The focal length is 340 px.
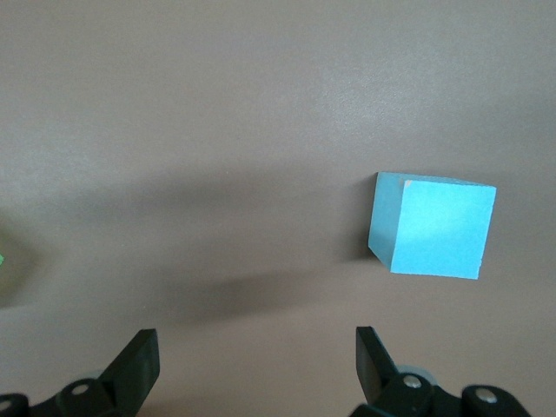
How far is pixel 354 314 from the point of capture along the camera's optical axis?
0.284 meters

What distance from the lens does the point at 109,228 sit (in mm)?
272

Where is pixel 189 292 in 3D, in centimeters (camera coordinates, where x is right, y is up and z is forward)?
(-7.6, -6.9, 28.2)

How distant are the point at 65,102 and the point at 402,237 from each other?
0.264 m

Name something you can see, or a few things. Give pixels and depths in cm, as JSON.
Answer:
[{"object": "light blue block", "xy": [434, 227], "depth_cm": 21.1}]

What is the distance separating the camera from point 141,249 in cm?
27.5

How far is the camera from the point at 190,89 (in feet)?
0.822

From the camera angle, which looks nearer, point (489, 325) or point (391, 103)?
point (391, 103)

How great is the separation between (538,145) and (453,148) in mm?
65

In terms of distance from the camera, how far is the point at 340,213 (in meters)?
0.267

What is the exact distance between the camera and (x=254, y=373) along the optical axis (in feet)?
0.971

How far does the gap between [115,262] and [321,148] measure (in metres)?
0.192

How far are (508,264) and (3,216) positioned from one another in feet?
1.364

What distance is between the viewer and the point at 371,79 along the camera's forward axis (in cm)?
24.8

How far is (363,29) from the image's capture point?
0.241 meters

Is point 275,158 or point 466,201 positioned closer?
point 466,201

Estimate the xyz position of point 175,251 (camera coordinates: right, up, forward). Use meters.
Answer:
(-0.085, -0.034, 0.275)

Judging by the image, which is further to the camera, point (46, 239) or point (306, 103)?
point (46, 239)
